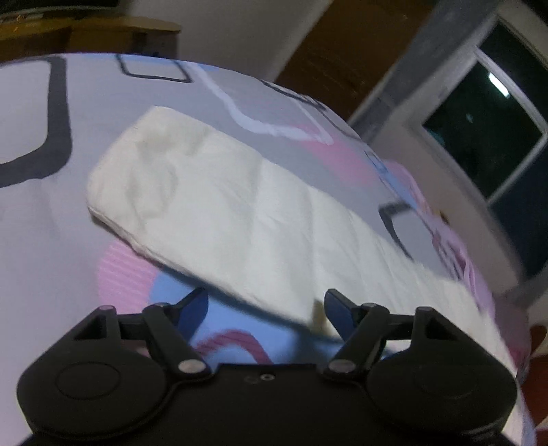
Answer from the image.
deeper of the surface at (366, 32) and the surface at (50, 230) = The surface at (366, 32).
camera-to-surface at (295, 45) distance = 1.9 meters.
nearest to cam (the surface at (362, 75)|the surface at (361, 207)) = The surface at (361, 207).
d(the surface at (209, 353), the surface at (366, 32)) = 2.2 meters.
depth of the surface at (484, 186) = 1.4 meters.
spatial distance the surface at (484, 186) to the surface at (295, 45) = 2.0 meters.
